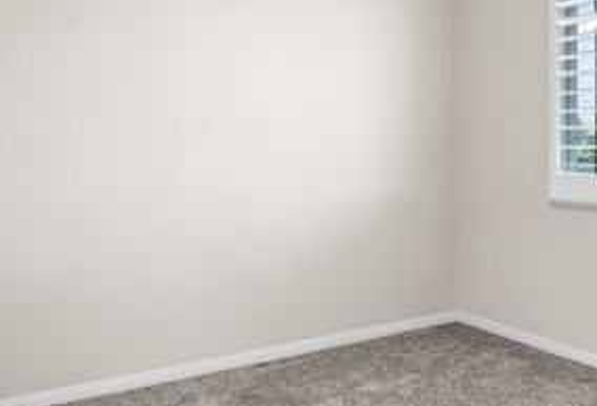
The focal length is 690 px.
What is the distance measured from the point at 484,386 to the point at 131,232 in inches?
67.9

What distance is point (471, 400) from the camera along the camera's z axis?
2.92 m

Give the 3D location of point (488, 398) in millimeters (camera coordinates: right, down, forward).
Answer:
(818, 836, 2924)

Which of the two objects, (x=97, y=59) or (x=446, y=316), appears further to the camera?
(x=446, y=316)

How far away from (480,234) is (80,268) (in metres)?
2.08

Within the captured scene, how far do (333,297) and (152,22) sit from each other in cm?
166

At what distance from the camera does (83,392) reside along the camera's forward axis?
327cm

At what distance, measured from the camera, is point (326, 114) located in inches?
147

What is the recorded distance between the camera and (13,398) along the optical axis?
3.15 meters

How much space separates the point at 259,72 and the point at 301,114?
0.31m

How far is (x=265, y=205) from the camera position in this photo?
11.8 feet

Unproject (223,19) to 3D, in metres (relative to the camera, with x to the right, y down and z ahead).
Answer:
(-0.34, -0.89, 3.43)

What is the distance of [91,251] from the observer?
325cm

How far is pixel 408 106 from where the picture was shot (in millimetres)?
3965

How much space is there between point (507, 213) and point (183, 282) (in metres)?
1.72

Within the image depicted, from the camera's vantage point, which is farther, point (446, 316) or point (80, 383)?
point (446, 316)

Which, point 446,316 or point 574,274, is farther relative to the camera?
point 446,316

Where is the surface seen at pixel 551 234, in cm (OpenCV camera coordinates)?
(131, 17, 342)

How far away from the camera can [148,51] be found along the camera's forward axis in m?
3.29

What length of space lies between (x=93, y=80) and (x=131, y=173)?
43 centimetres

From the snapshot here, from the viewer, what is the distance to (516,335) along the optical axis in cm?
370
